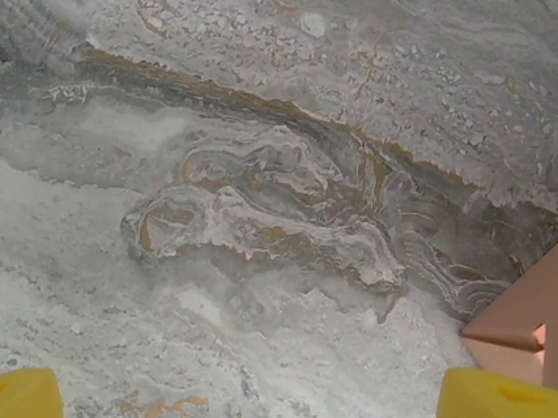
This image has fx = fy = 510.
Depth-wise, the surface at x=379, y=218 exceeds the surface at x=45, y=0 by three centimetres.
Comparing how far the surface at x=101, y=222 and the surface at x=320, y=80 are from the camera, the nearer is the surface at x=101, y=222.
From where the picture was taken, the surface at x=289, y=380 is about eighteen centimetres away.
The camera sees the surface at x=519, y=103 at a depth of twenty-three centimetres.
Looking through the camera, the surface at x=226, y=379 is about seventeen centimetres away.
As the crow flies, the surface at x=45, y=0 to the surface at x=289, y=380 is sixteen centimetres.
